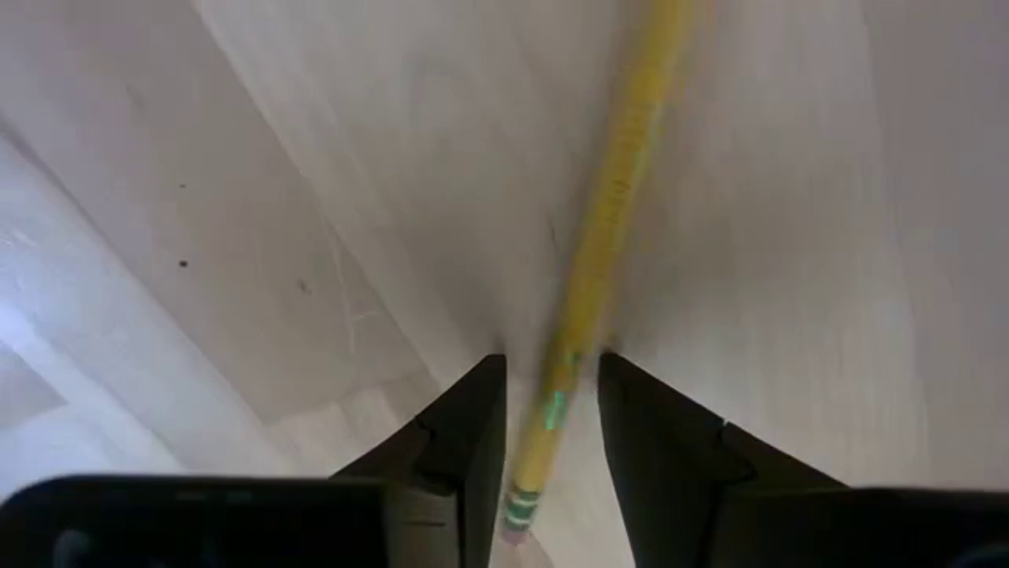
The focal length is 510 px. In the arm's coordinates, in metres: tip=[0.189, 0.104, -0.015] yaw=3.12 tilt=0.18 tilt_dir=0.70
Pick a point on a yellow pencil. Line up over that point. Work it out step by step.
Yellow pencil: pixel (604, 237)
Going straight down, the gripper lands at: (556, 376)
Error right in the image ≈ 0.007 m
Error up in the image ≈ 0.033 m
Image right, in the arm's axes = (cos(yaw), sin(yaw)) = (cos(3.12), sin(3.12)) = (-1.000, 0.022)
Image up, in the arm's axes = (-sin(yaw), cos(yaw)) = (-0.022, -1.000)
Move = error right · image right + error up · image up = 0.007 · (-1.000, 0.022) + 0.033 · (-0.022, -1.000) = (-0.008, -0.033) m
New position = tip + move = (0.189, 0.104) + (-0.008, -0.033) = (0.181, 0.071) m
Length of the move = √((-0.008)² + (-0.033)²) = 0.034 m
Lined up to begin with (within 0.02 m)? 0.034 ≥ 0.02, so no
